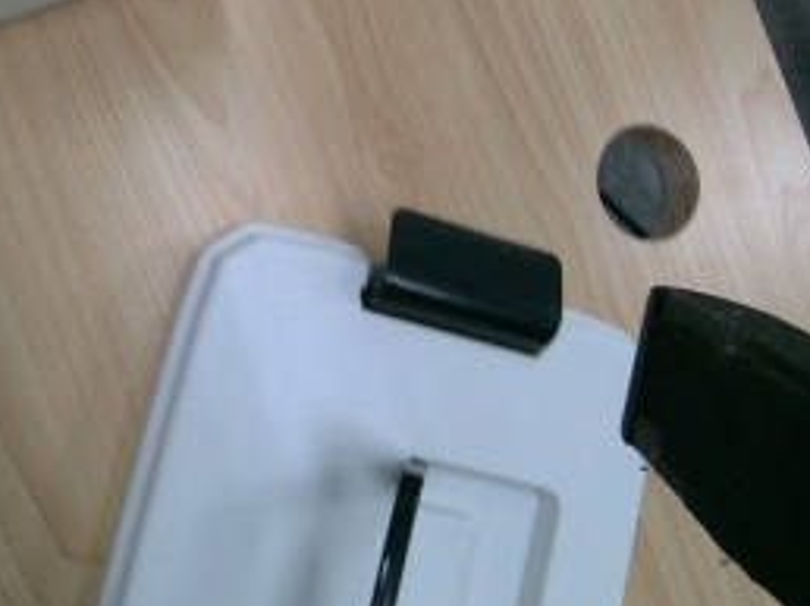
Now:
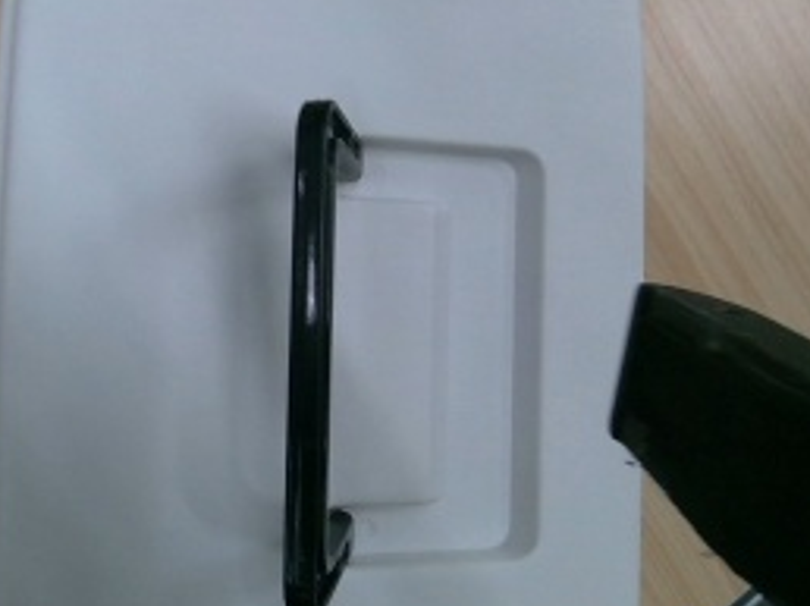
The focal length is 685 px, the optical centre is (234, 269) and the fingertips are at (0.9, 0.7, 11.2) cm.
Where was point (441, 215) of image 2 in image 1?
[475, 528]
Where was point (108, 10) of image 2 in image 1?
[264, 337]
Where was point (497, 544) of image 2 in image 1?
out of view
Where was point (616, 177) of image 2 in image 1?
[615, 522]
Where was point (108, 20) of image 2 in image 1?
[263, 344]
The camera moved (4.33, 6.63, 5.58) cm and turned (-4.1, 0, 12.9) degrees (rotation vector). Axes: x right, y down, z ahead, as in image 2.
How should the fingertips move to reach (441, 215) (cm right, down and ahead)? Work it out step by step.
In image 1: (475, 528)
Lens distortion: small
Without the rotation = (475, 528) rotated by (4.1, 0, -12.9) degrees = (515, 415)
Shift in y = 415 - 215 = 200 px
Pixels from centre = 415 - 269 = 146 px
Depth = (focal length * move down - pixels from centre * move ahead) / shift = (685 * 6.63 - 146 * 5.58) / 200 = (4541.55 - 814.68) / 200 = 3726.87 / 200 = 18.6 cm
Right of the camera = (x - centre x) * depth / focal length = (441 - 234) * 18.6 / 685 = 5.6 cm
Down from the camera = (y - centre y) * depth / focal length = (215 - 269) * 18.6 / 685 = -1.5 cm
Offset = (right, down, depth) - fingertips = (5.6, -1.5, 18.6) - (0.9, 0.7, 11.2) = (4.7, -2.2, 7.4) cm
Between the fingers? no
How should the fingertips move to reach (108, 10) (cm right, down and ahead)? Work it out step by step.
In image 1: (264, 337)
Lens distortion: small
Without the rotation = (264, 337) rotated by (4.1, 0, -12.9) degrees = (273, 280)
Shift in y = 280 - 10 = 270 px
Pixels from centre = 280 - 269 = 11 px
Depth = (focal length * move down - pixels from centre * move ahead) / shift = (685 * 6.63 - 11 * 5.58) / 270 = (4541.55 - 61.38) / 270 = 4480.17 / 270 = 16.6 cm
Right of the camera = (x - centre x) * depth / focal length = (108 - 234) * 16.6 / 685 = -3.1 cm
Down from the camera = (y - centre y) * depth / focal length = (10 - 269) * 16.6 / 685 = -6.3 cm
Offset = (right, down, depth) - fingertips = (-3.1, -6.3, 16.6) - (0.9, 0.7, 11.2) = (-4.0, -7.0, 5.4) cm
Between the fingers? no
